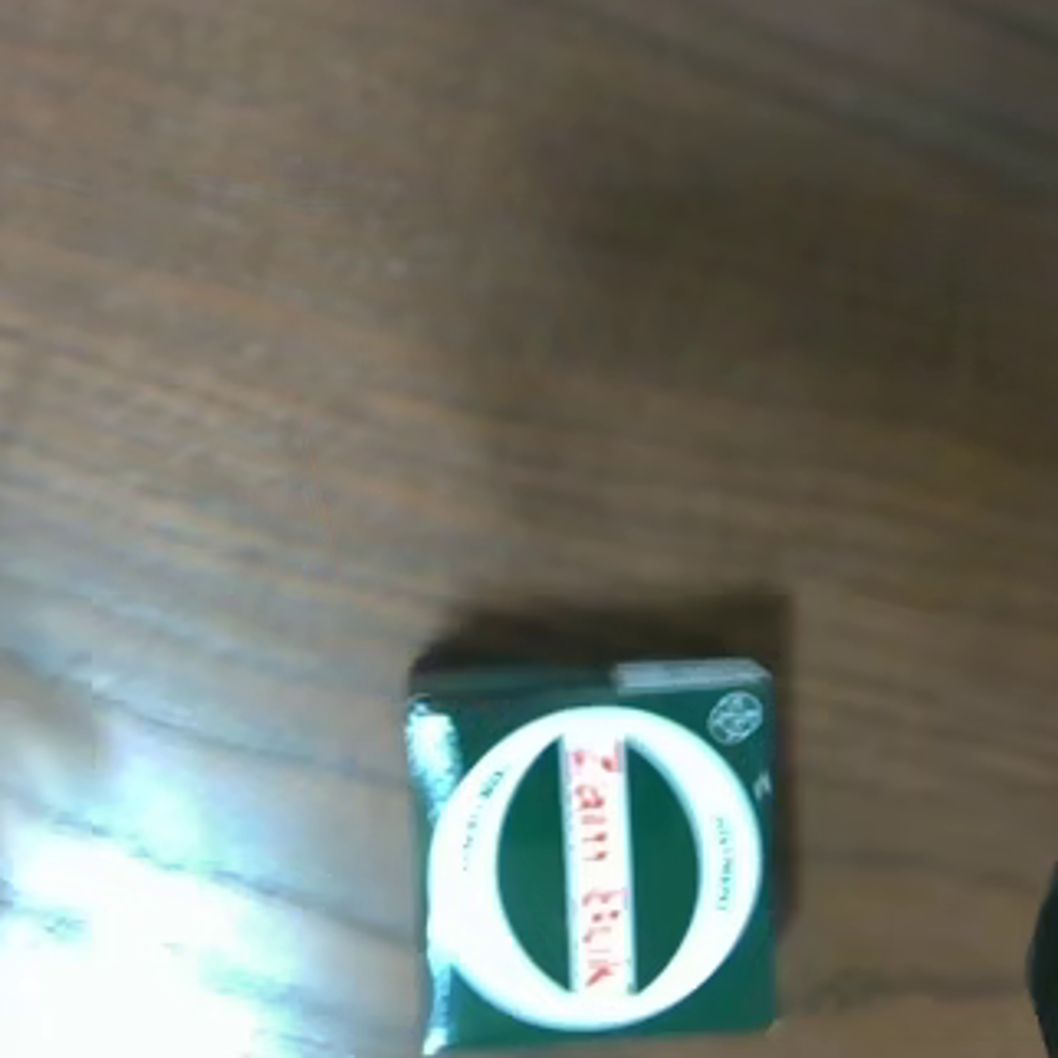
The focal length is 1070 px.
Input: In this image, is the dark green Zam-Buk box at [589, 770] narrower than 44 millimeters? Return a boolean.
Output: False
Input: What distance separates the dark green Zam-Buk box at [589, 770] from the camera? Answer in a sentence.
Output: Relative to the camera, the dark green Zam-Buk box at [589, 770] sits at a depth of 18.1 centimeters.
